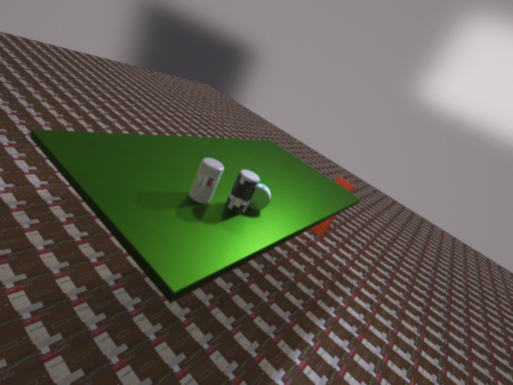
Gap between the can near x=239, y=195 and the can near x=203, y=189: 1.9 inches
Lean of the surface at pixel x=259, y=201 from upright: 0 deg
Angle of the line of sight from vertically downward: 67 deg
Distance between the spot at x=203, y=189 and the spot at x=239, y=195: 4.2 inches
